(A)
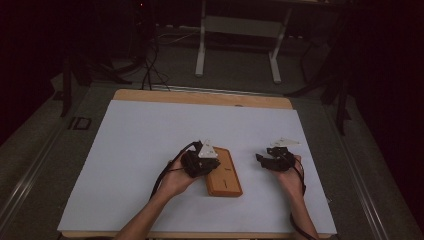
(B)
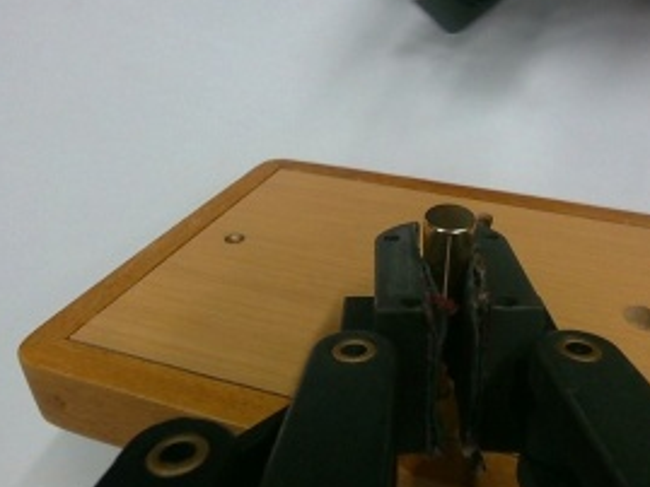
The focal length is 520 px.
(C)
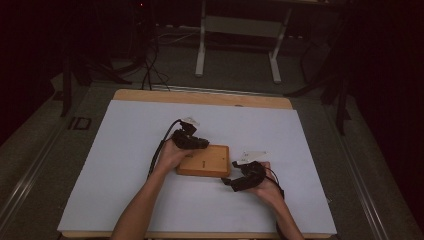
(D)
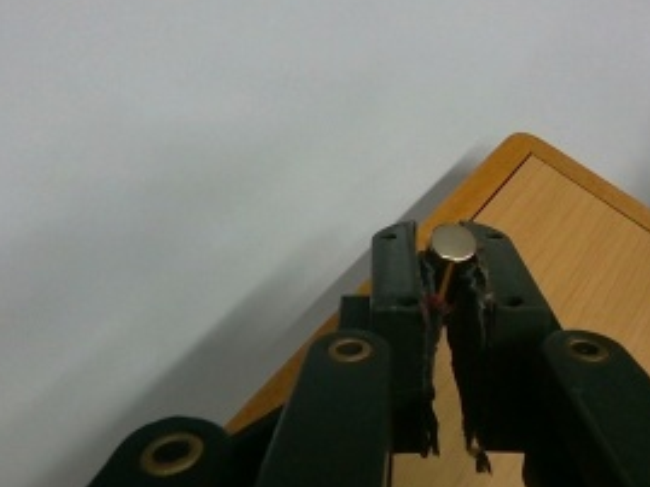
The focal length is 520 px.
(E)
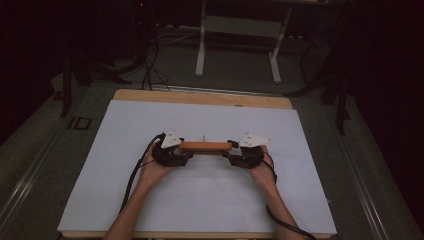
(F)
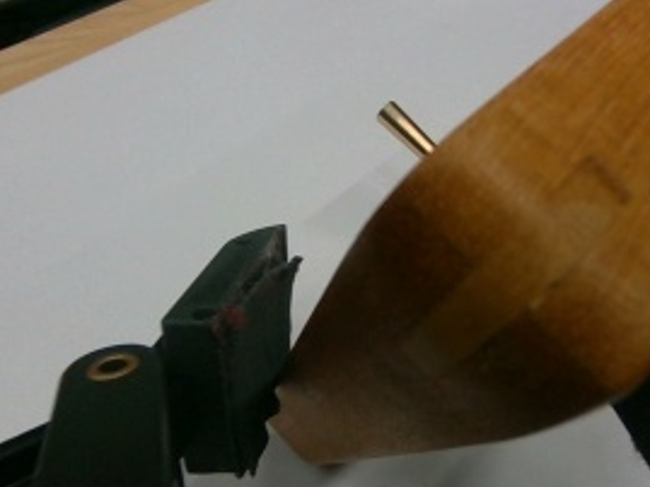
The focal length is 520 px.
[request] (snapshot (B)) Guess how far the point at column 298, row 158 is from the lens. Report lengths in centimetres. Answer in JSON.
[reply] {"value_cm": 23.2}
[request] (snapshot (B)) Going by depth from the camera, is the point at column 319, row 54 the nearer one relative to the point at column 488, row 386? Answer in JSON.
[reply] {"value": false}
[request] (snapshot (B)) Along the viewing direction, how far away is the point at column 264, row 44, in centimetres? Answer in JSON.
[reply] {"value_cm": 27.4}
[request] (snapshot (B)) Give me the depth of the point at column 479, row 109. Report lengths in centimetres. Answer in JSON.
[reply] {"value_cm": 23.2}
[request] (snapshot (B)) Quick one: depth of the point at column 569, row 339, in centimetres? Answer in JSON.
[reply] {"value_cm": 7.1}
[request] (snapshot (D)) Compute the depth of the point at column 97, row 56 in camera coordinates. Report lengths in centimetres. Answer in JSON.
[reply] {"value_cm": 16.6}
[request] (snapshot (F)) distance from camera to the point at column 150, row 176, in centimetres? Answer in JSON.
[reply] {"value_cm": 21.9}
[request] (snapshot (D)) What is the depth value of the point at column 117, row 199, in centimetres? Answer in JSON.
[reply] {"value_cm": 14.4}
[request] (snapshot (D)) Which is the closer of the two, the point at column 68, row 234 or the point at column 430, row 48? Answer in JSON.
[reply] {"value": "point at column 68, row 234"}
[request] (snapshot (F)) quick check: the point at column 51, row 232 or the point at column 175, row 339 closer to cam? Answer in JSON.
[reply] {"value": "point at column 175, row 339"}
